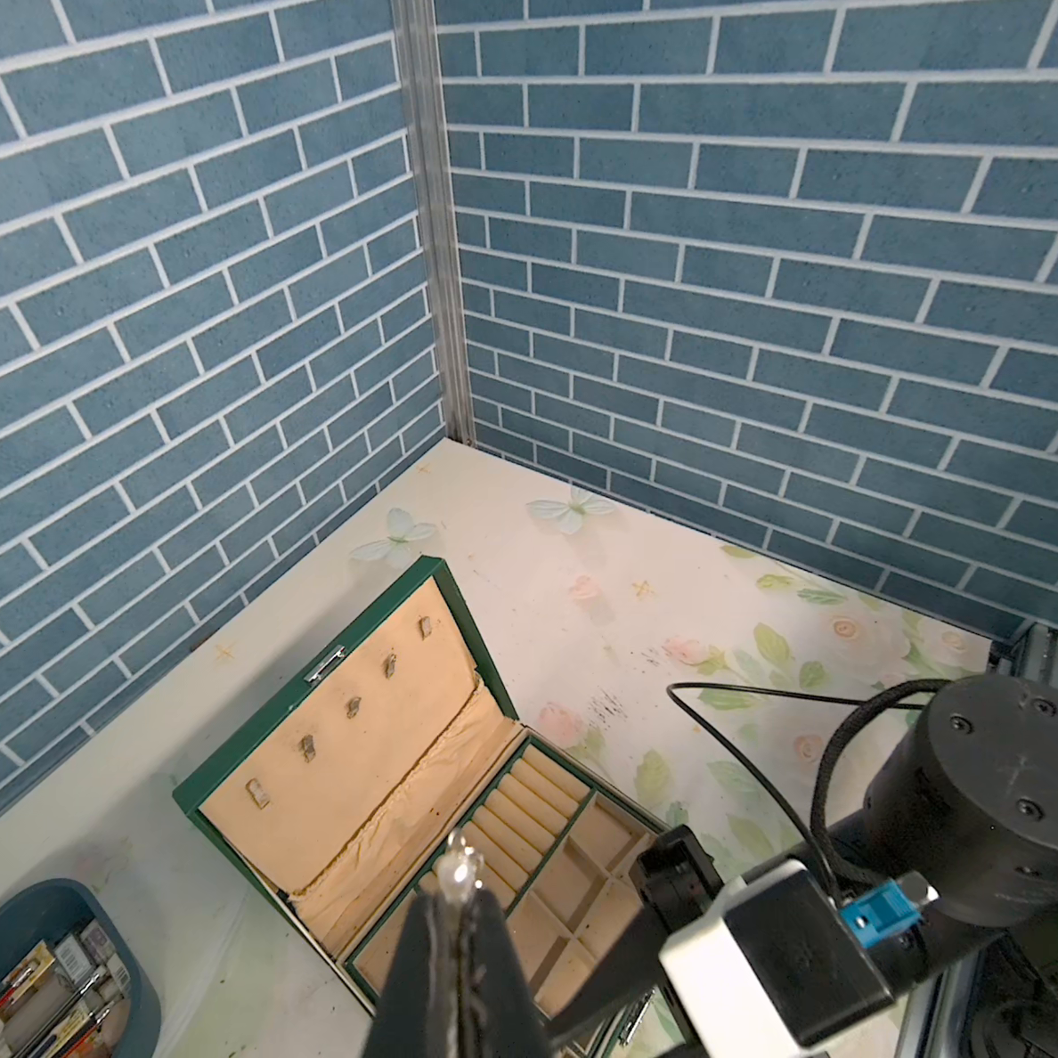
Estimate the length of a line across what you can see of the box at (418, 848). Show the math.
Physical size: about 22.5 cm
Endpoints: (315, 946), (539, 736)
Apparent size = sqrt((539 - 315)^2 + (946 - 736)^2) = 307 px
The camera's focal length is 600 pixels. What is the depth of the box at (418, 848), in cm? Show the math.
Distance from the camera = focal length * physical size / apparent size = 600 * 22.5 / 307 = 44.0 cm
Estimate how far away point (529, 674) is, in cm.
62.8
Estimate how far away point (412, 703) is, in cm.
47.7
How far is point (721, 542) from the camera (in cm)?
72.3
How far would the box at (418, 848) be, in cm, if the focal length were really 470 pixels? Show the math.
Distance from the camera = focal length * physical size / apparent size = 470 * 22.5 / 307 = 34.4 cm
